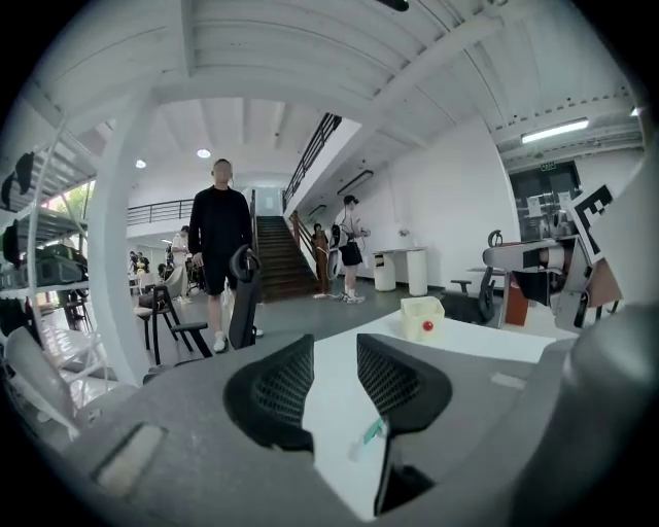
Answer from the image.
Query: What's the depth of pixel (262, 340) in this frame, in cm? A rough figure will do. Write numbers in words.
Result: One hundred thirty-six centimetres
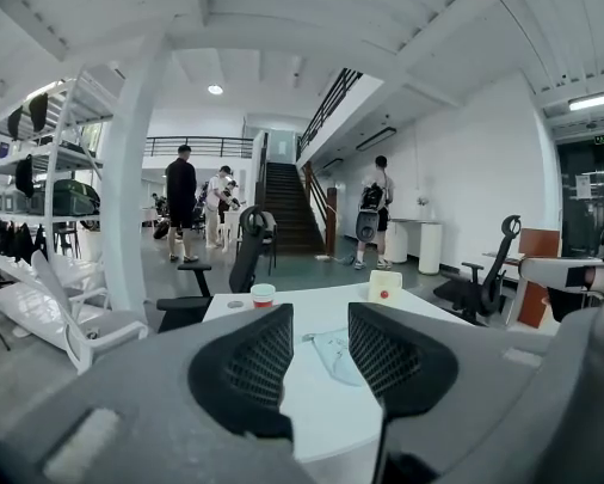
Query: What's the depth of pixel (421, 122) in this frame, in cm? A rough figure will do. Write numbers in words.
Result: Two hundred twenty-five centimetres
